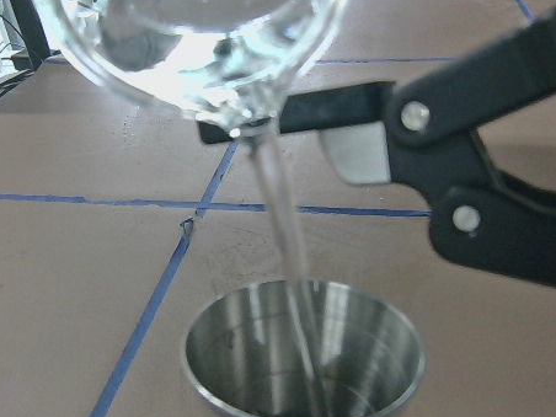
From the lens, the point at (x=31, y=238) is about 21.2 inches away.
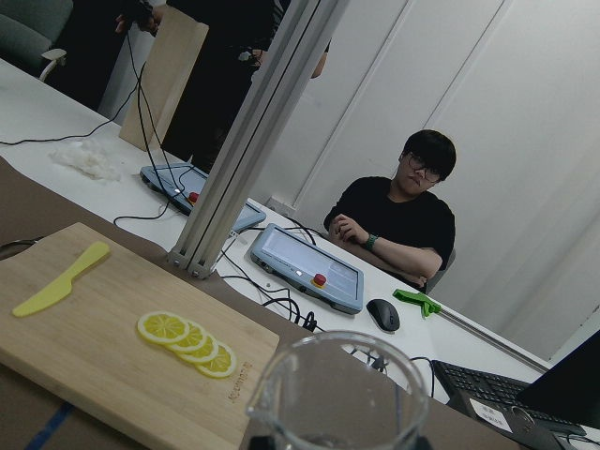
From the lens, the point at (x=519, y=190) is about 95.7 inches away.
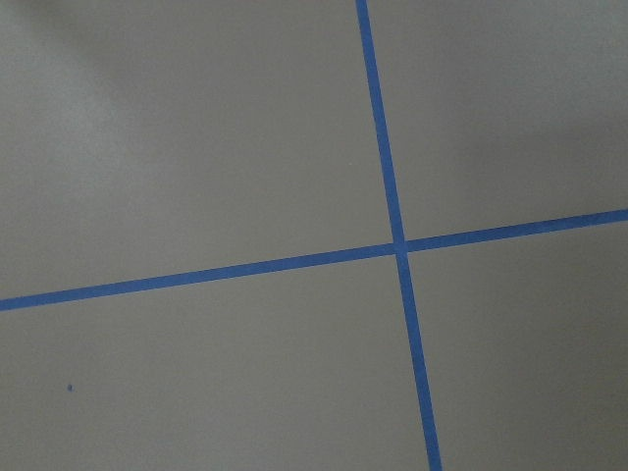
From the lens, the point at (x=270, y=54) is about 16.6 inches away.
